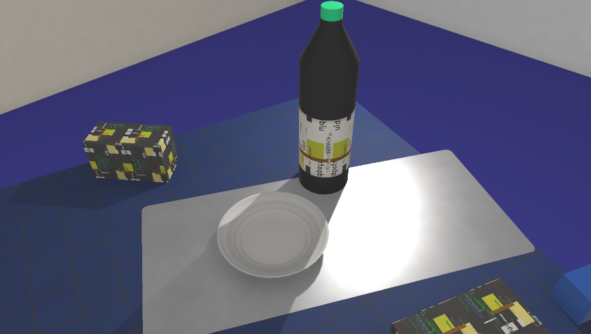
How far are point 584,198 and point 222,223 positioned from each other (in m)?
1.900

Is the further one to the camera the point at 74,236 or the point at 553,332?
the point at 74,236

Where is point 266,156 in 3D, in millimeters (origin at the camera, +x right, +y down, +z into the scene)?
(-55, -21, 825)

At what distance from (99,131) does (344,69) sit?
44.4 centimetres

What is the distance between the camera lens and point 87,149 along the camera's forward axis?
73.5cm

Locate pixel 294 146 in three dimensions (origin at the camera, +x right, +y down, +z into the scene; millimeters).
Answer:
(-2, -40, 847)

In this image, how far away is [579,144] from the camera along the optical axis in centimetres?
223.4

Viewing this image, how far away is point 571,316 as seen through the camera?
56.8 cm

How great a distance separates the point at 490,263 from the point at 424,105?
200.0cm

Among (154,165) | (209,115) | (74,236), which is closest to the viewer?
(74,236)

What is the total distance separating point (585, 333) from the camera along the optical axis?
554 millimetres

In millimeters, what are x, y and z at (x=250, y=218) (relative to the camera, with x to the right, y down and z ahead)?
(-72, 84, 694)

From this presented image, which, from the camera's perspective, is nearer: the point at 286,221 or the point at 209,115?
the point at 286,221

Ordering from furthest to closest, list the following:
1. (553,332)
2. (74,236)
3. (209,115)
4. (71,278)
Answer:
(209,115) > (74,236) > (71,278) > (553,332)

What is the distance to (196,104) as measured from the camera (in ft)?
8.303

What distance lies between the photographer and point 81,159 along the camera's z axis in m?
2.157

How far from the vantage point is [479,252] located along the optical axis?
651 millimetres

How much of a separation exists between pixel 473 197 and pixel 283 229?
13.06 inches

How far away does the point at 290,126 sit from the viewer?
0.896 metres

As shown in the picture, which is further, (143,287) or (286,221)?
(286,221)

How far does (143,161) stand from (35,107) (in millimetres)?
2198

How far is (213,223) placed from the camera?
698 millimetres

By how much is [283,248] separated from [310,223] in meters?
0.062
